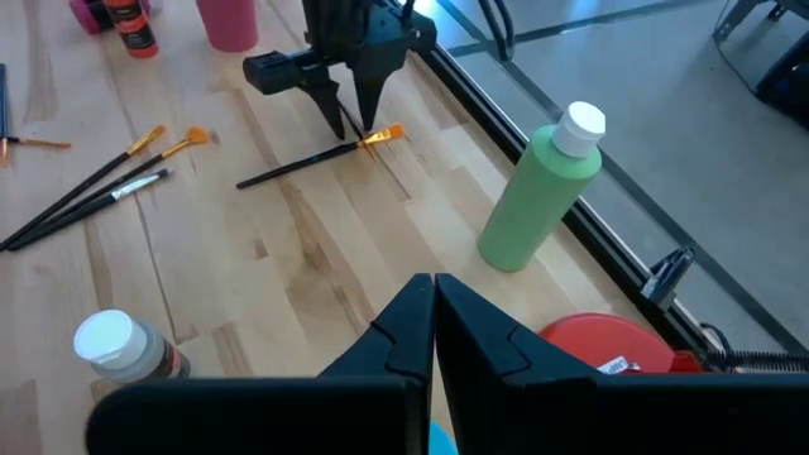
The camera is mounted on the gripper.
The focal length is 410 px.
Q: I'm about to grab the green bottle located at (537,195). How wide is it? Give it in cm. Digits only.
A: 4.9
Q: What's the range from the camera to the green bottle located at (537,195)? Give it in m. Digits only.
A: 0.289
